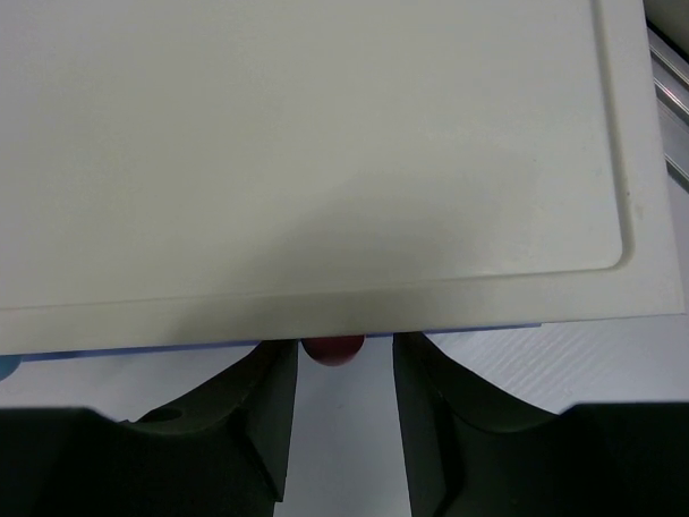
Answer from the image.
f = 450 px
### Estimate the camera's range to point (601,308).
3.4 inches

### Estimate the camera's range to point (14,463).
1.2 inches

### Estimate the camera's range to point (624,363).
9.3 inches

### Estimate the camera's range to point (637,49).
3.6 inches

